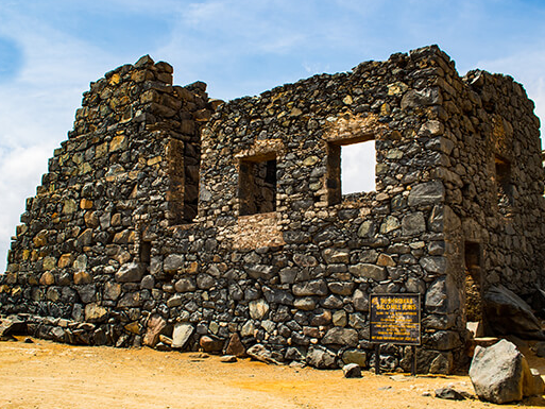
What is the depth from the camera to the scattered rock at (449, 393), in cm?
542.2
